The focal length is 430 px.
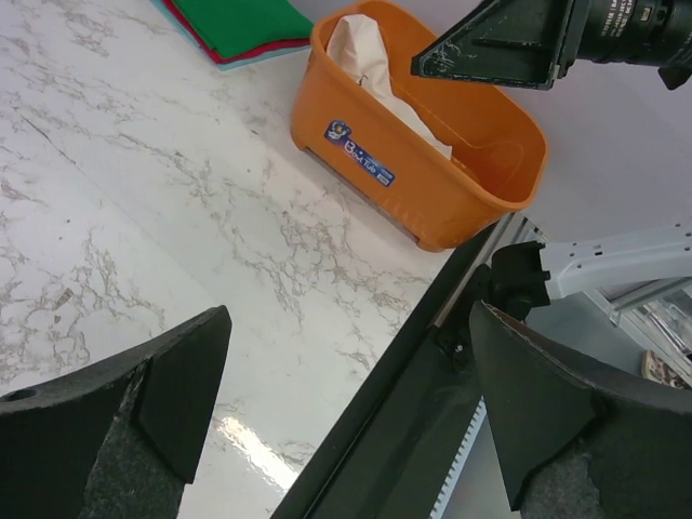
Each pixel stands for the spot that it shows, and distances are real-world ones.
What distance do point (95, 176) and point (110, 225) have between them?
70mm

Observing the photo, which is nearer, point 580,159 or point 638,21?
point 638,21

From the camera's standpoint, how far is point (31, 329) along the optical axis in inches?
15.59

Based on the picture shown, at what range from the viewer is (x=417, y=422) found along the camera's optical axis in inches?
20.67

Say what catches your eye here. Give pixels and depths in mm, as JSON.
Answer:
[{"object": "matt green t-shirt", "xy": [243, 22], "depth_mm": 697}]

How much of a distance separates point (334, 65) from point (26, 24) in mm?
420

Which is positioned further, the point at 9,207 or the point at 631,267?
the point at 631,267

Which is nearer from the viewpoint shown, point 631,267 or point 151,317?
point 151,317

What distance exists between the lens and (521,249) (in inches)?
22.14

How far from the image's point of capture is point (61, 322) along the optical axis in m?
0.409

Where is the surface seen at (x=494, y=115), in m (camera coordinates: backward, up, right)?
(-0.734, 0.254, 0.248)

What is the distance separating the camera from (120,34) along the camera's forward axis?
2.046 feet

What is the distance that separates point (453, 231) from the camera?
627mm

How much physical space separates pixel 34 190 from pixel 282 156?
1.045 ft

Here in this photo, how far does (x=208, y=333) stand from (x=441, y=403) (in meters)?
0.486

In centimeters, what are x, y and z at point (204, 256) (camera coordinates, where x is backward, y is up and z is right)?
(-51.0, 0.5, -17.8)

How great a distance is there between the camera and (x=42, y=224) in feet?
1.463

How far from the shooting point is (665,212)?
0.726 m
